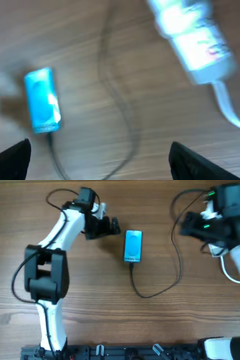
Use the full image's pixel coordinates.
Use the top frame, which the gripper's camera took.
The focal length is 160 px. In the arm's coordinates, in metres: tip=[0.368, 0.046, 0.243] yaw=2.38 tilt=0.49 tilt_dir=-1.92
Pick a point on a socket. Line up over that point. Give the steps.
Socket: pixel (194, 34)
Going straight down, the gripper lands at: (125, 108)
Error right in the image ≈ 0.124 m
Error up in the image ≈ 0.137 m
Image right, in the arm's axes = (cos(yaw), sin(yaw)) = (cos(2.38), sin(2.38)) = (-0.724, 0.690)
Image up, in the arm's axes = (-sin(yaw), cos(yaw)) = (-0.690, -0.724)
Move = error right × image right + error up × image up = 0.124 × (-0.724, 0.690) + 0.137 × (-0.690, -0.724) = (-0.184, -0.014) m
Target = tip + move = (0.368, 0.046) + (-0.184, -0.014) = (0.184, 0.032) m
Distance to move = √((-0.184)² + (-0.014)²) = 0.185 m
Lined up before the move (within 0.02 m)? 0.185 ≥ 0.02, so no
